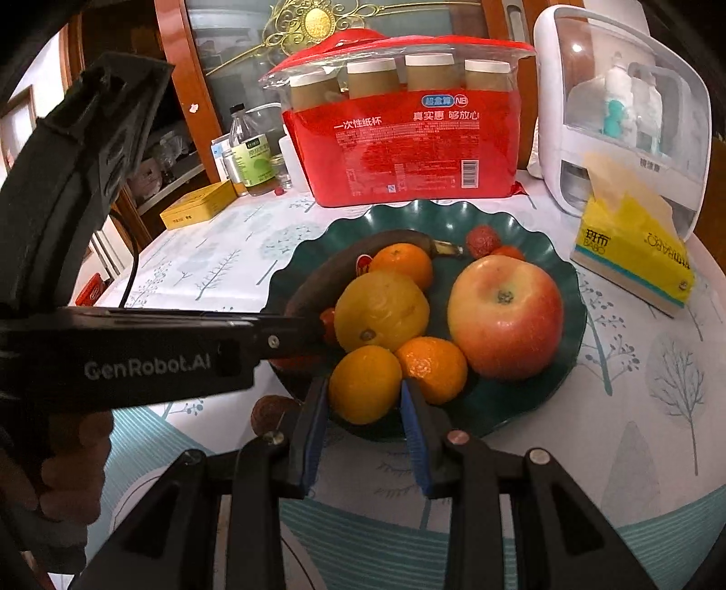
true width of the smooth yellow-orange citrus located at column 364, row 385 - 3.6 centimetres
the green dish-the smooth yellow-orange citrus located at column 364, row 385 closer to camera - the smooth yellow-orange citrus
